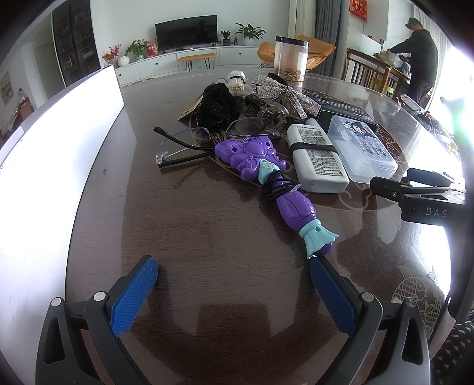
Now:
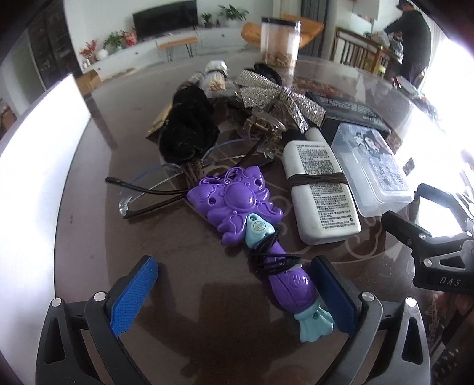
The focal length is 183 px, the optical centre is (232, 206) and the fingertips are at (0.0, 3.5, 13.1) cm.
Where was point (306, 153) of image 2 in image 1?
[304, 131]
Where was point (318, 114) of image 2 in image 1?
[314, 107]
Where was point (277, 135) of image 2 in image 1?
[283, 119]
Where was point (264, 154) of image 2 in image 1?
[272, 133]
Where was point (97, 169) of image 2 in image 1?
[130, 141]
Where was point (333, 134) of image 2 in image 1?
[328, 124]
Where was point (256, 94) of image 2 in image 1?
[268, 90]
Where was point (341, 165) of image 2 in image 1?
[333, 142]
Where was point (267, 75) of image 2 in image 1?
[277, 79]
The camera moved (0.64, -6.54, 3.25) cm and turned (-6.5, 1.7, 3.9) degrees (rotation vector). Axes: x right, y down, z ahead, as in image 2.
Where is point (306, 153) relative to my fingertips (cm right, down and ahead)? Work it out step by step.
Same point in image 1: (304, 131)
Lens distortion: too large to triangulate
Depth by eye ≈ 14.2 cm
Right of the camera ≈ 6.3 cm
Down from the camera ≈ -4.5 cm
From the fingertips = (right, down, depth) - fingertips = (6.3, -4.5, 14.2) - (0.0, 3.5, 13.1) = (6.3, -8.0, 1.1) cm
Between the fingers? no
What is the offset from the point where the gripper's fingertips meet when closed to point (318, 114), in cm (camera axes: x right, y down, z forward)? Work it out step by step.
Same point in image 1: (314, 107)
Lens distortion: too large to triangulate
Depth by eye ≈ 14.6 cm
Right of the camera ≈ 8.2 cm
Down from the camera ≈ -8.9 cm
From the fingertips = (right, down, depth) - fingertips = (8.2, -8.9, 14.6) - (0.0, 3.5, 13.1) = (8.2, -12.4, 1.5) cm
Between the fingers? no
